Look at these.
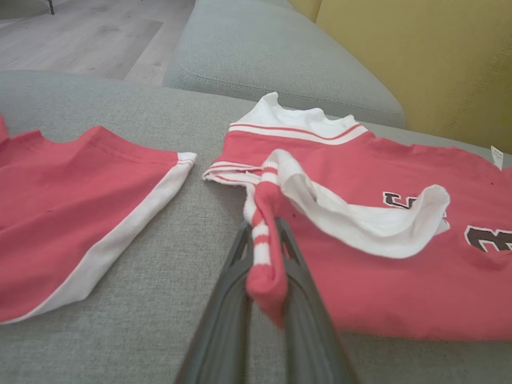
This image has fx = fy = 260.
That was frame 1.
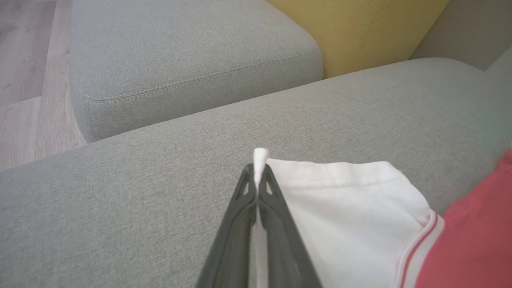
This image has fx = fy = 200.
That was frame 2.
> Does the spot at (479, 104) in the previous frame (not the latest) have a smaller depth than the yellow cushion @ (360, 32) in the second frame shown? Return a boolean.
false
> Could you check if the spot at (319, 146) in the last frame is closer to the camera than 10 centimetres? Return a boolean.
false
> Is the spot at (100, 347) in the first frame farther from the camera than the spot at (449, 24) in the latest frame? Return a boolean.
false
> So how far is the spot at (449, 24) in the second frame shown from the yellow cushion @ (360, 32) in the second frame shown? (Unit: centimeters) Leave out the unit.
30.9
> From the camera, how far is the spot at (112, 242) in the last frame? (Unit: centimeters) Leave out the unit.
15.4
